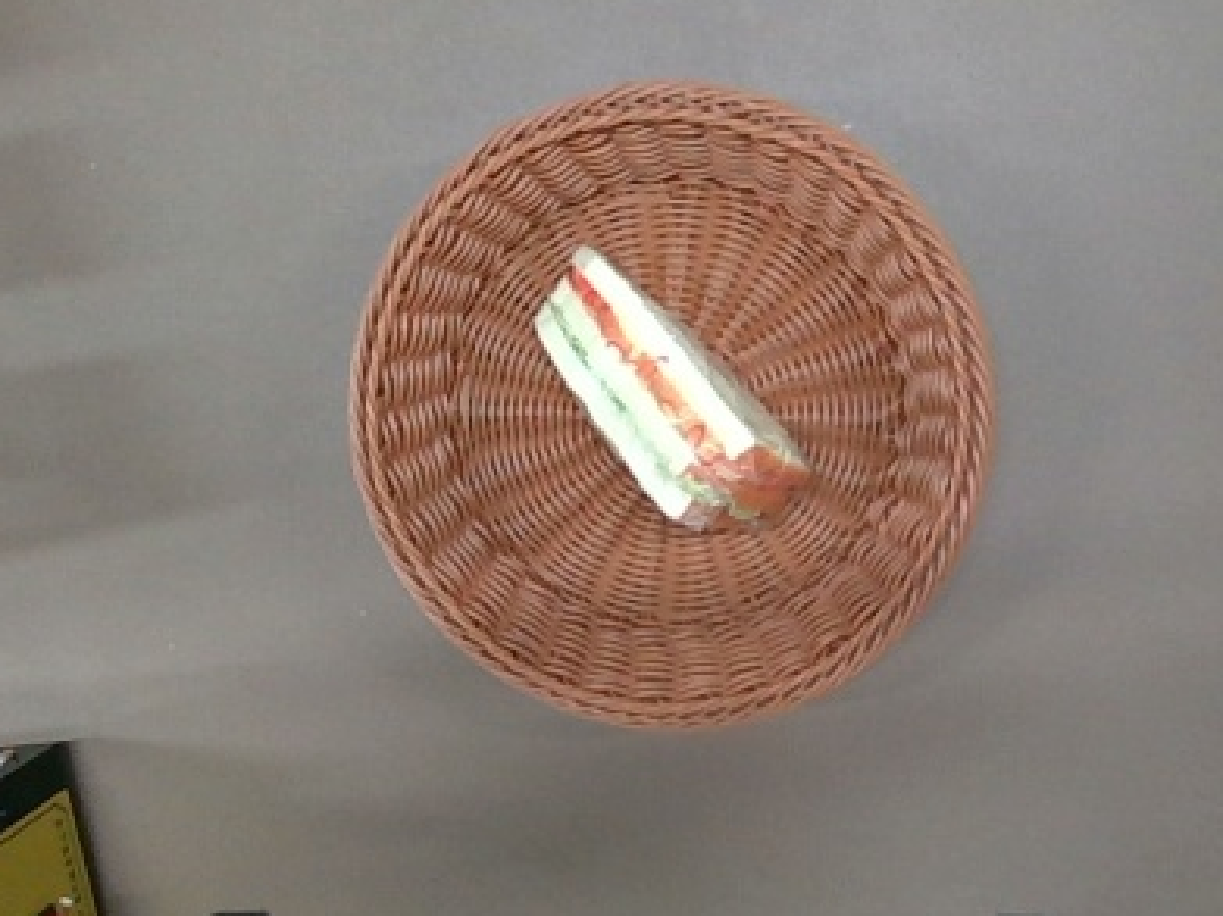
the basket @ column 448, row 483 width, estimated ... 29.2 cm
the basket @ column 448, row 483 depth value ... 59.7 cm
